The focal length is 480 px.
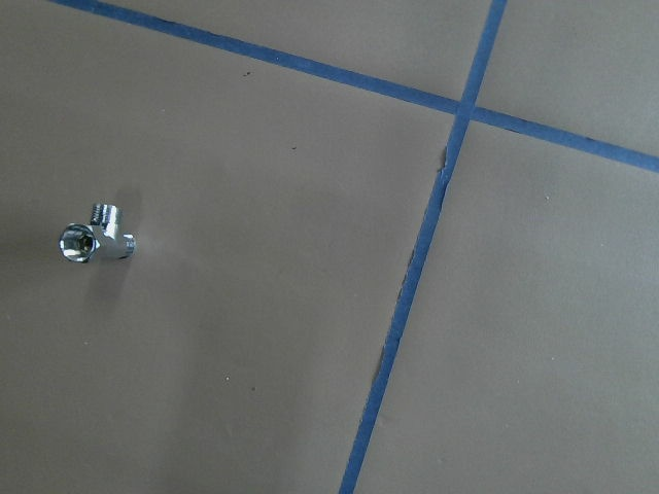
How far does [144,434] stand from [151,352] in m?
0.06

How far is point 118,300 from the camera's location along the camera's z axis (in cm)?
35.4

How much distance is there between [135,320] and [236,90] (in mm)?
186

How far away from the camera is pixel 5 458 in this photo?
1.173 feet

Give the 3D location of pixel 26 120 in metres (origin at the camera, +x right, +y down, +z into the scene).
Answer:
(-0.232, -0.095, 0.361)

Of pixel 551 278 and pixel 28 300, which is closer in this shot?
pixel 551 278

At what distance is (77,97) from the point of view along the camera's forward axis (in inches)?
14.12

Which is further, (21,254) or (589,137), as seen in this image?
(21,254)

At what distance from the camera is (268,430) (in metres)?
0.35

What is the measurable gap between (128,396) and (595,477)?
1.114 ft

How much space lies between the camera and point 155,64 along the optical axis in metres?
0.35

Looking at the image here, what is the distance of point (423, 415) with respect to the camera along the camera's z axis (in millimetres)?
339

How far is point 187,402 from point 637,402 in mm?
320

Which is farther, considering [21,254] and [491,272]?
[21,254]

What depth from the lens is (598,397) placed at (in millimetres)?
332

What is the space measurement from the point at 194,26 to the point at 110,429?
0.31 meters

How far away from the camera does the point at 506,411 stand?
0.34m

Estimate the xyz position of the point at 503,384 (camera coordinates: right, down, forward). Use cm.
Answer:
(12.2, 9.8, 33.6)

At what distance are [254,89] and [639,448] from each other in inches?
14.73

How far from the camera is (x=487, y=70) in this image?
340 millimetres

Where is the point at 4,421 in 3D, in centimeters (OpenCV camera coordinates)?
(-24.7, 13.3, 35.8)
